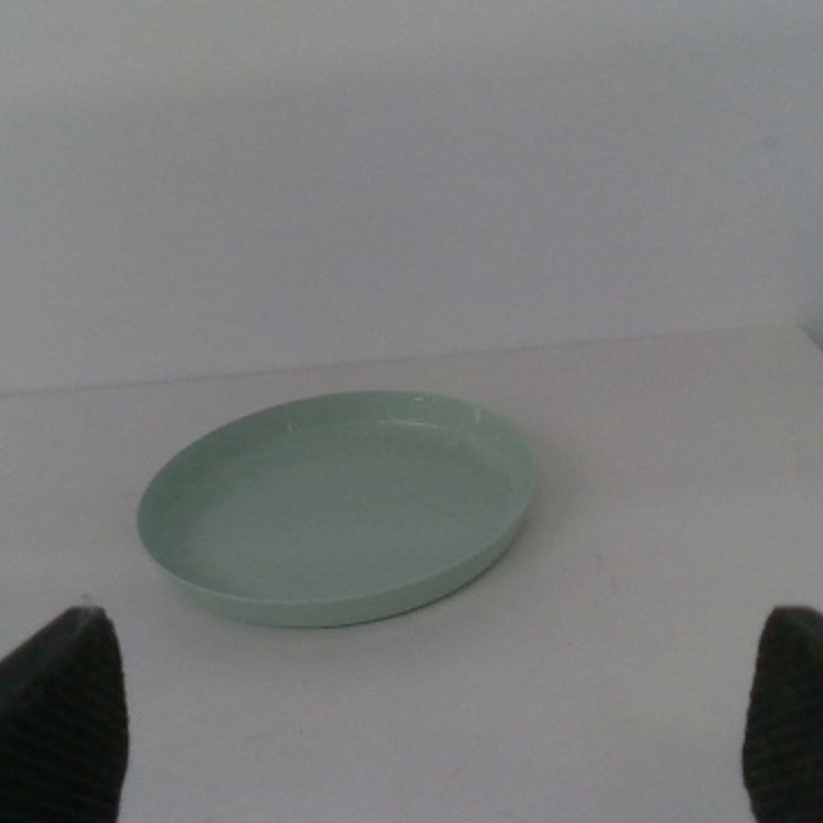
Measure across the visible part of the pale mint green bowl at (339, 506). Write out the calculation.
Physical size: about 17.8 cm
Opposite edges: (145, 541), (535, 476)
Size in pixels = sqrt((535 - 145)^2 + (541 - 476)^2) = 395 px
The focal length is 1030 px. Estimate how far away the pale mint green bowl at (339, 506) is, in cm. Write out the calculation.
Depth = focal length * physical size / size in pixels = 1030 * 17.8 / 395 = 46.4 cm
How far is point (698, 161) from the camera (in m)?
0.581
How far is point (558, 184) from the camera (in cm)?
58.9
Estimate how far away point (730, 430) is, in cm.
51.6
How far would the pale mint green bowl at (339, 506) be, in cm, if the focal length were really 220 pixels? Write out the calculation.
Depth = focal length * physical size / size in pixels = 220 * 17.8 / 395 = 9.9 cm
